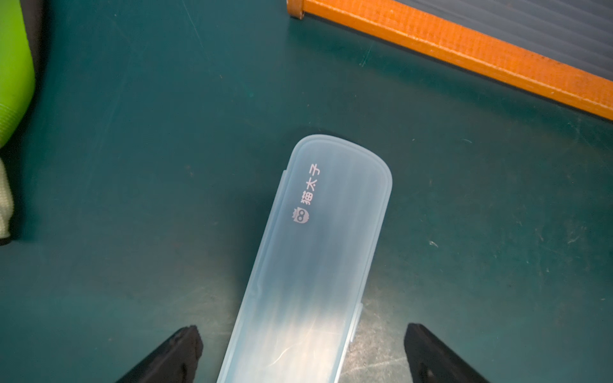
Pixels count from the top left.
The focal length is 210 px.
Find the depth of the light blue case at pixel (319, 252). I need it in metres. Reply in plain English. About 0.154 m.
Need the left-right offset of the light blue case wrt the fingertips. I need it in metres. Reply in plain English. 0.012 m right or so.
